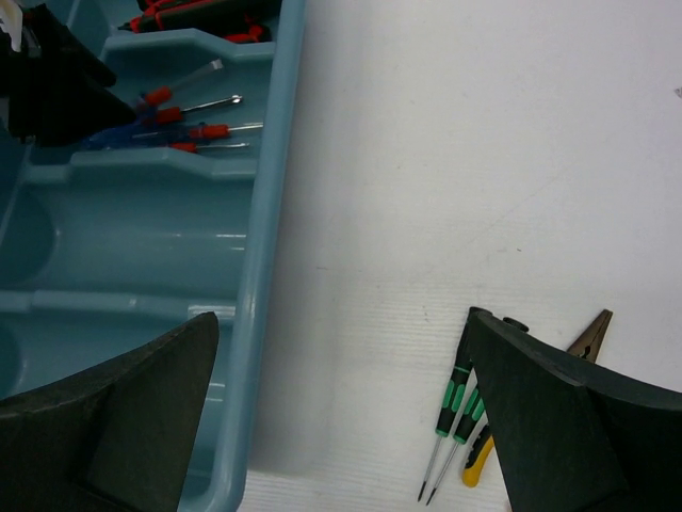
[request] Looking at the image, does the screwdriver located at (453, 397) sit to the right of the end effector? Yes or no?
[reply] Yes.
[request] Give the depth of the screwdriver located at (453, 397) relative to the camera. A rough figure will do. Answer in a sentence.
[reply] The screwdriver located at (453, 397) is at a depth of 304 mm.
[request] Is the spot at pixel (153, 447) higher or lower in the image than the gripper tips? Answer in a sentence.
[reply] In the image, the spot at pixel (153, 447) appears lower than the gripper tips.
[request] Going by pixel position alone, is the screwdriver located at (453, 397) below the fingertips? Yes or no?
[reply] Yes.
